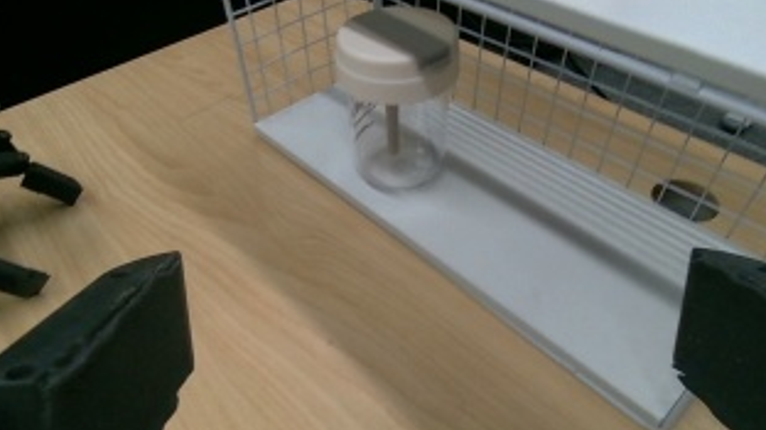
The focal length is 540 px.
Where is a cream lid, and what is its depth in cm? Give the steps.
Pixel: (394, 40)
Endpoints: (335, 55), (457, 55)
Size in pixels = 457 − 335 = 122 px
Physical size ≈ 7.8 cm
Depth = focal length × physical size ÷ size in pixels = 540 × 7.8 ÷ 122 = 34.5 cm
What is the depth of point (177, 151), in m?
0.482
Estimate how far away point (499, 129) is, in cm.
46.0
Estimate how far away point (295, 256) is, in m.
0.387
